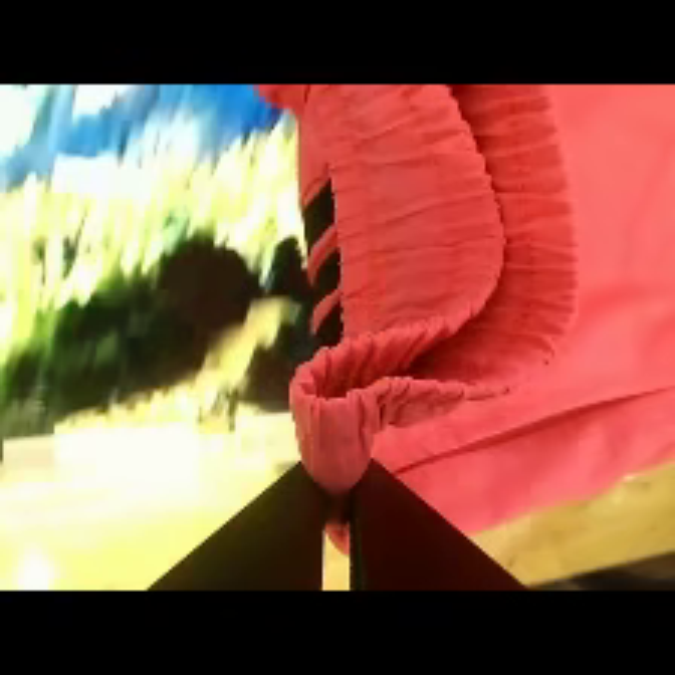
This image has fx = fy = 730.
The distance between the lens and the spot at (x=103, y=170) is 8.2 inches.
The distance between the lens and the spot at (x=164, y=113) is 8.3 inches.
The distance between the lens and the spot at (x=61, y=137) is 8.0 inches.
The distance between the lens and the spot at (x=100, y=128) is 8.1 inches.
